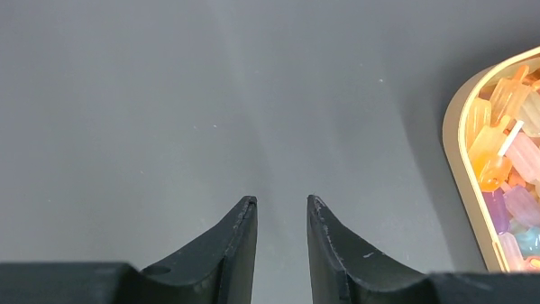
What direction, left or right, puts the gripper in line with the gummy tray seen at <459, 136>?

right

